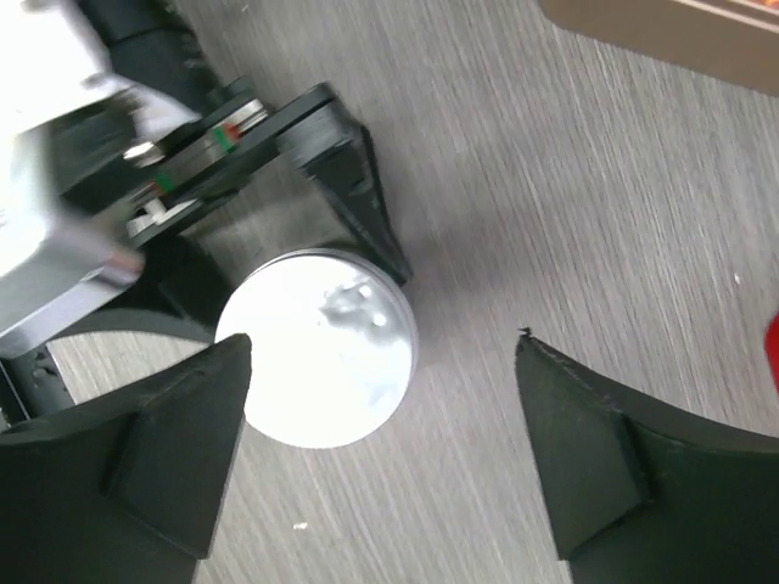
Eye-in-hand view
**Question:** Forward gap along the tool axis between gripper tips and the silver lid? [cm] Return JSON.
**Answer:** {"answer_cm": 3}

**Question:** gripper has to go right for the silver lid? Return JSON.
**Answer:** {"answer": false}

